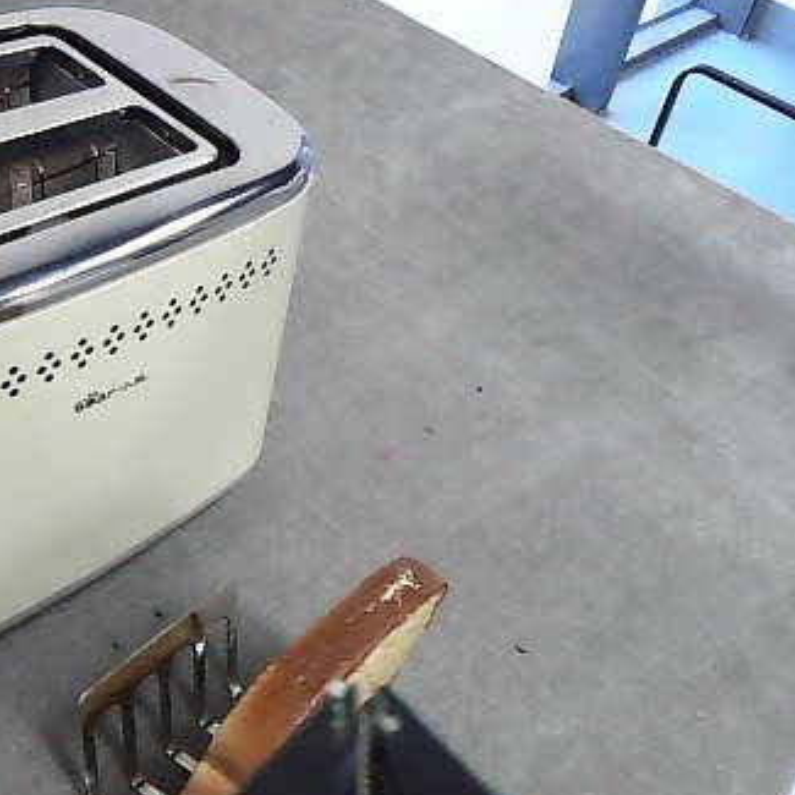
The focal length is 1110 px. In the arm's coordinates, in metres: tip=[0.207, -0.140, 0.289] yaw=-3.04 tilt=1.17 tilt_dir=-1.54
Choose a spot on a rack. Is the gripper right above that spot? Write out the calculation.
Rack: at (152, 722)
Where the gripper would land: below the picture
Gap right in the picture ≈ -0.042 m
Gap up in the picture ≈ 0.186 m
Picture right, in the arm's axes = (cos(yaw), sin(yaw)) = (cos(-3.04), sin(-3.04)) = (-0.995, -0.101)
Picture up, in the arm's axes = (-sin(yaw), cos(yaw)) = (0.101, -0.995)
Move = gap right · picture right + gap up · picture up = -0.042 · (-0.995, -0.101) + 0.186 · (0.101, -0.995) = (0.061, -0.181) m
Target = tip + move = (0.207, -0.140) + (0.061, -0.181) = (0.268, -0.321) m
Length of the move = √(0.061² + (-0.181)²) = 0.191 m
Lined up (within 0.02 m)? 0.191 ≥ 0.02, so no
